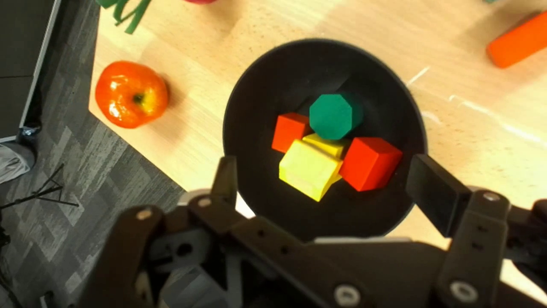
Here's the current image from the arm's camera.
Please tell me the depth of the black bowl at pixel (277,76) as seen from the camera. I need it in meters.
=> 0.272 m
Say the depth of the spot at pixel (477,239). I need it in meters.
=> 0.086 m
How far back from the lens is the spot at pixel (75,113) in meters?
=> 2.031 m
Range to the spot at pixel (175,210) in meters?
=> 0.116 m
